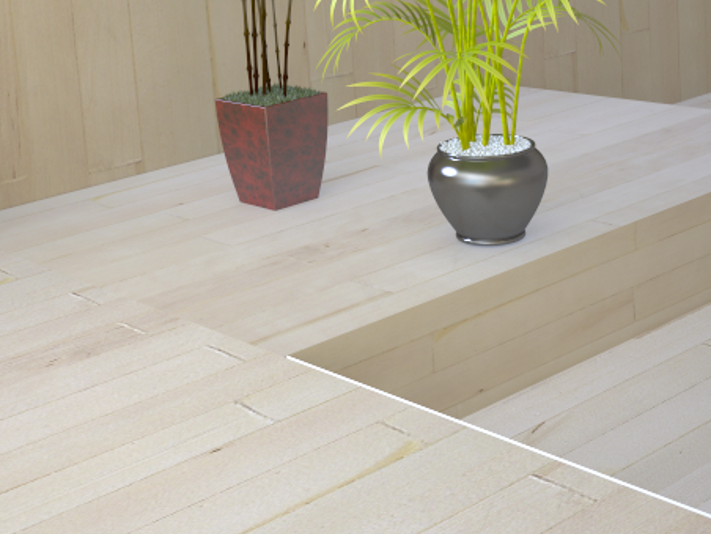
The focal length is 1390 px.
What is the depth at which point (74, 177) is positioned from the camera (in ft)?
12.2

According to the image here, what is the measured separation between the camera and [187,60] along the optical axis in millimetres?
3888

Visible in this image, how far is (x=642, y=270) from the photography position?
3.20 m

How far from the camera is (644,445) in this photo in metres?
2.71

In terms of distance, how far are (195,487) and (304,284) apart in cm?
88

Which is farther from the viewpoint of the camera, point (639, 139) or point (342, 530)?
point (639, 139)

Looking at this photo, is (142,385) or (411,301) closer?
(142,385)

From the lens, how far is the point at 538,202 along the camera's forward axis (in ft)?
9.88

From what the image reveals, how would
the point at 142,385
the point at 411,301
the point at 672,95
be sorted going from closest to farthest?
the point at 142,385 < the point at 411,301 < the point at 672,95

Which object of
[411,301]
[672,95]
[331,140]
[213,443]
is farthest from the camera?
[672,95]

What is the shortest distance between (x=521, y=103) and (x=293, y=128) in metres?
1.28

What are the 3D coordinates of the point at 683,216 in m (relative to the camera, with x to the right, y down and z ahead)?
(0.75, -0.12, 3.27)

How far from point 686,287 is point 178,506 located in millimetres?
1694

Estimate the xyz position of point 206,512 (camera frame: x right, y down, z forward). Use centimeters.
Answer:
(-21, 33, 198)

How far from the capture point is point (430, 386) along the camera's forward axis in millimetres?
2780

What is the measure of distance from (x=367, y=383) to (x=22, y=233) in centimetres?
111

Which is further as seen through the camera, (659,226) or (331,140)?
(331,140)

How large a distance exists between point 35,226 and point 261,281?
31.1 inches

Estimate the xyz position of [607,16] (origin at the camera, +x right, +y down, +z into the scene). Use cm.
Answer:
(94, -92, 515)

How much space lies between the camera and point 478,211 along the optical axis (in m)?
2.96

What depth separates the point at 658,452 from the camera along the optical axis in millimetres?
2678

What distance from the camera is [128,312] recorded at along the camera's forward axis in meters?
2.77

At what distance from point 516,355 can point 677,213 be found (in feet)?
1.94
